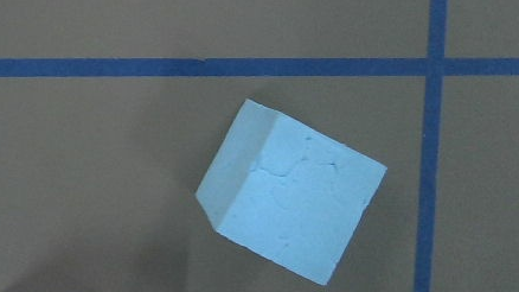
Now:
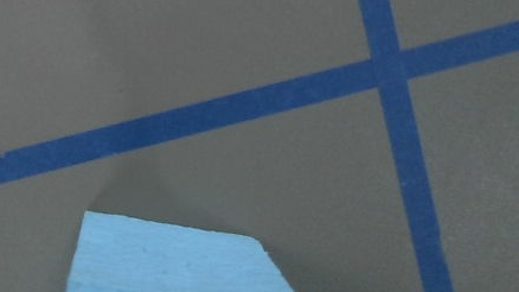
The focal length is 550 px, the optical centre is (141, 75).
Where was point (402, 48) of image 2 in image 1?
[445, 56]
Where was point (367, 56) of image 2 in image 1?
[425, 56]
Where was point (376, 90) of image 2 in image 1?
[424, 77]
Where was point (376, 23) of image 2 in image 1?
[434, 38]
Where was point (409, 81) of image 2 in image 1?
[444, 77]
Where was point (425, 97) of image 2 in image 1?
[450, 89]
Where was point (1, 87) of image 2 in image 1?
[213, 19]
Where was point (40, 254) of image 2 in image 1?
[208, 123]
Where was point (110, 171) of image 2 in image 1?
[262, 85]
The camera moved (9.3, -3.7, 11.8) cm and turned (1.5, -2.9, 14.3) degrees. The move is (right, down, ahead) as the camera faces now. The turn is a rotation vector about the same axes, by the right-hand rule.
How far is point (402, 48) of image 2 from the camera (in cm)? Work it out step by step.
Same point in image 1: (445, 56)
Lens distortion: small
With the camera's turn undone = (445, 56) rotated by (-1.5, 2.9, -14.3) degrees = (468, -10)
Parallax in x = 468 - 402 = 66 px
Pixels from centre = 468 - 141 = 327 px
Depth = (focal length * move right - pixels from centre * move ahead) / parallax = (550 * 9.3 - 327 * 11.8) / 66 = (5115 - 3858.6) / 66 = 1256.4 / 66 = 19.0 cm
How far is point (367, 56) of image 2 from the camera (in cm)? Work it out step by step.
Same point in image 1: (425, 56)
Lens distortion: small
With the camera's turn undone = (425, 56) rotated by (-1.5, 2.9, -14.3) degrees = (448, -5)
Parallax in x = 448 - 367 = 81 px
Pixels from centre = 448 - 141 = 307 px
Depth = (focal length * move right - pixels from centre * move ahead) / parallax = (550 * 9.3 - 307 * 11.8) / 81 = (5115 - 3622.6) / 81 = 1492.4 / 81 = 18.4 cm
